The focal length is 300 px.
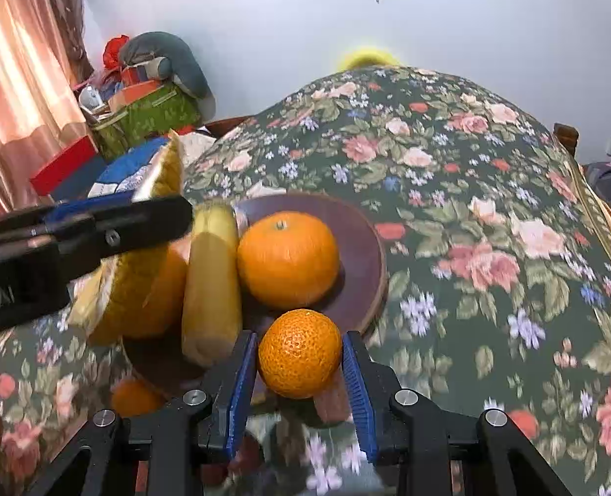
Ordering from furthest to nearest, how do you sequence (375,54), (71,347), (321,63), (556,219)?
(321,63), (375,54), (556,219), (71,347)

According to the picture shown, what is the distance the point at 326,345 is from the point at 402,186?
0.227m

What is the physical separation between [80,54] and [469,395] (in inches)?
92.81

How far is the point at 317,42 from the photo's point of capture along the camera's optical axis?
3.782 ft

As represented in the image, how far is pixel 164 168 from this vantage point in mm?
119

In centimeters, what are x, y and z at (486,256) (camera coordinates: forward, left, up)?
(19.6, -13.4, -0.5)

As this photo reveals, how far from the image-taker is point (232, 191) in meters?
0.371

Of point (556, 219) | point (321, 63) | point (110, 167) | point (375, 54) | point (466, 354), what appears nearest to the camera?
point (466, 354)

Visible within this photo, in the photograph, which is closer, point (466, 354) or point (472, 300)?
point (466, 354)

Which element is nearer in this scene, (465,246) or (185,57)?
(465,246)

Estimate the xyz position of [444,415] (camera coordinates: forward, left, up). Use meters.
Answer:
(0.067, -0.038, -0.045)

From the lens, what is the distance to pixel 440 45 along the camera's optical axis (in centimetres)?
96.9

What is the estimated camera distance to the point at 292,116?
0.488m

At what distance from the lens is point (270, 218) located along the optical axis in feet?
0.619

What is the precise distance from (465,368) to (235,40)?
63.94 inches

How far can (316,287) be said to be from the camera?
0.170 meters

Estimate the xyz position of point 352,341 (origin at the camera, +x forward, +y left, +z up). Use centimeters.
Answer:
(10.7, -1.7, -3.4)

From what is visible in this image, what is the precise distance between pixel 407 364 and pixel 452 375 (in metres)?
0.026

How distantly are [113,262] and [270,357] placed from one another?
72 millimetres

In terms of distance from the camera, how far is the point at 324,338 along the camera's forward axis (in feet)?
0.349

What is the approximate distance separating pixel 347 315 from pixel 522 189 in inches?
9.38

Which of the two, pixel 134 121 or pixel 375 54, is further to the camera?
pixel 134 121

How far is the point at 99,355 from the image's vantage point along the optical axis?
187mm
